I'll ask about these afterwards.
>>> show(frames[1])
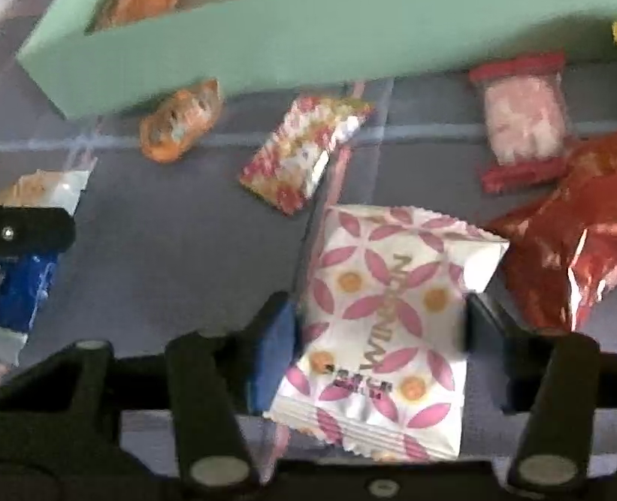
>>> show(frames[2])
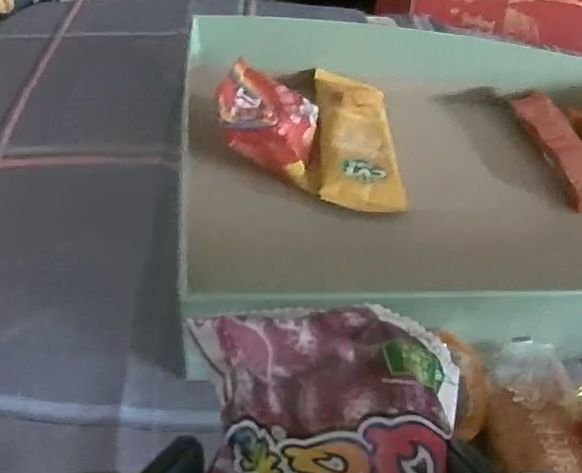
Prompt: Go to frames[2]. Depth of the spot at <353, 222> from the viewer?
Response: approximately 33.5 centimeters

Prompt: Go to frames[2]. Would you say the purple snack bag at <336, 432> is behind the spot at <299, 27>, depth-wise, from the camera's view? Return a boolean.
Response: false

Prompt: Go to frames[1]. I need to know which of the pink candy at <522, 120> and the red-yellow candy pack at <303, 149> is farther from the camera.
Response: the red-yellow candy pack

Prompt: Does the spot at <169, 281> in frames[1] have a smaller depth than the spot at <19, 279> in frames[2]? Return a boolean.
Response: true

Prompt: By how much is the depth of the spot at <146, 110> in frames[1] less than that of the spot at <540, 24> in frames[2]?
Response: 33.5 centimeters

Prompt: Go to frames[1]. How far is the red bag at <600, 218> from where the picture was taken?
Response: approximately 15.4 centimeters

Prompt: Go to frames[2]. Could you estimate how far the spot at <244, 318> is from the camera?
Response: approximately 15.8 centimeters

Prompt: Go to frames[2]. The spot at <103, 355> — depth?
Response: approximately 25.9 centimeters

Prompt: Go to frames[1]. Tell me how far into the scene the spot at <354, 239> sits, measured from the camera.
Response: approximately 13.2 centimeters

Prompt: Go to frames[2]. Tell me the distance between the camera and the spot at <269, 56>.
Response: approximately 40.6 centimeters

